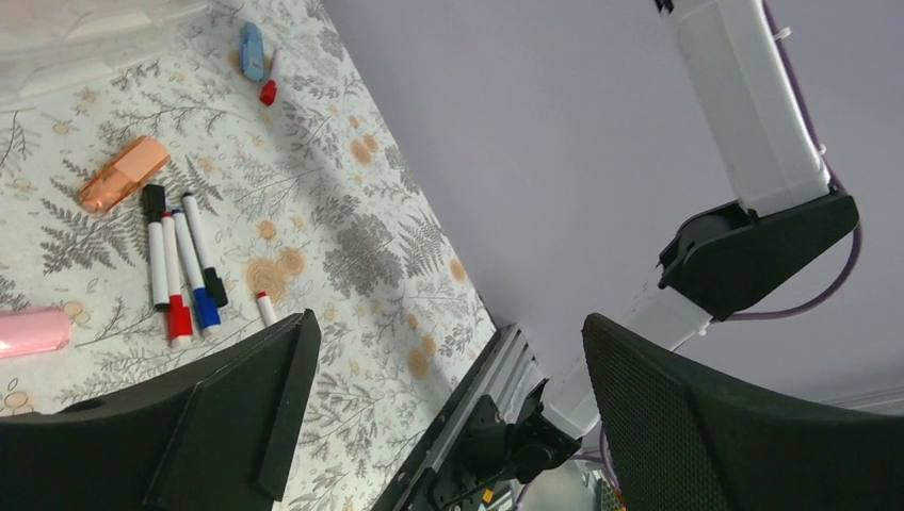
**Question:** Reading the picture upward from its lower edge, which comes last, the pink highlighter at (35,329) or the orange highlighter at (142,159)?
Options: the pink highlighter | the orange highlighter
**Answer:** the orange highlighter

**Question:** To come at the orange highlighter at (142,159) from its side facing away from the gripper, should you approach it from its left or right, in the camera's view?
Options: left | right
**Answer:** left

